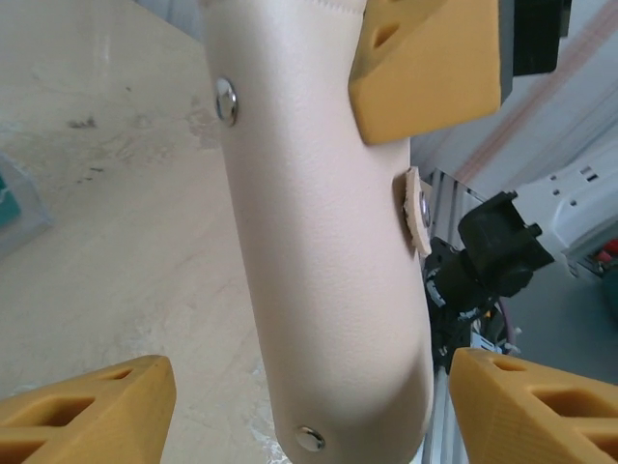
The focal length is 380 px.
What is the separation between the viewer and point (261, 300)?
77 mm

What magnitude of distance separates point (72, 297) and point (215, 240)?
0.14 meters

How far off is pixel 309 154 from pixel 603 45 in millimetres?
677

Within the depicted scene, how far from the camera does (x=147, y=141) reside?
17.72 inches

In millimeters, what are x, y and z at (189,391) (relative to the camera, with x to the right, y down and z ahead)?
(-90, 127, 293)

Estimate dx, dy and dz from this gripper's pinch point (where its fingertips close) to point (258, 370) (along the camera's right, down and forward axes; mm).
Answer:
(-41, 88, 232)

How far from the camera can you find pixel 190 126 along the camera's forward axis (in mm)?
501

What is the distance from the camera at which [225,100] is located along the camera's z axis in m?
0.06

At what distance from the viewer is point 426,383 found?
0.10 metres

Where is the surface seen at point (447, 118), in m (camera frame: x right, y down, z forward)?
(0.032, -0.025, 0.084)

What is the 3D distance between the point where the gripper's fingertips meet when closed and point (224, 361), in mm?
248

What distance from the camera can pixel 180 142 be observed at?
18.59 inches

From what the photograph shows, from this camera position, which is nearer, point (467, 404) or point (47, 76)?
point (467, 404)

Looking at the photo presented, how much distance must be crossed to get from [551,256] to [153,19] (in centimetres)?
69.5

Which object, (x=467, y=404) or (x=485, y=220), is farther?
(x=485, y=220)

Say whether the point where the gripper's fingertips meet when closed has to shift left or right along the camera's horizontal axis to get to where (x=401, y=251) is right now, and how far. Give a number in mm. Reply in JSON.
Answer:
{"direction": "right", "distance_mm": 22}

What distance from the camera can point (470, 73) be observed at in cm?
8.0

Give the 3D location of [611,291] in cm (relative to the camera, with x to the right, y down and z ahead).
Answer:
(53.3, 10.8, 64.7)

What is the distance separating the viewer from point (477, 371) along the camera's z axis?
0.08 meters

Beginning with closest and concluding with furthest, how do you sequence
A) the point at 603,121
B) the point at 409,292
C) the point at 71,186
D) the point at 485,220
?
the point at 409,292 < the point at 71,186 < the point at 485,220 < the point at 603,121

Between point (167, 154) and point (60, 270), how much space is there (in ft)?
0.62

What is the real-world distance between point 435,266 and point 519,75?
0.40 metres

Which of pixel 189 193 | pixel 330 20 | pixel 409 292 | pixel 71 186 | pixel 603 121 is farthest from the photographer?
pixel 603 121

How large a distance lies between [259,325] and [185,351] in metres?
0.26

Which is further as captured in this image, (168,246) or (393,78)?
(168,246)

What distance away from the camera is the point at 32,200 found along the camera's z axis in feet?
1.12

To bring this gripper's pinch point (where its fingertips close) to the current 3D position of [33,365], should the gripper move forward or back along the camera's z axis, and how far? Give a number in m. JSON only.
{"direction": "forward", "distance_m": 0.168}
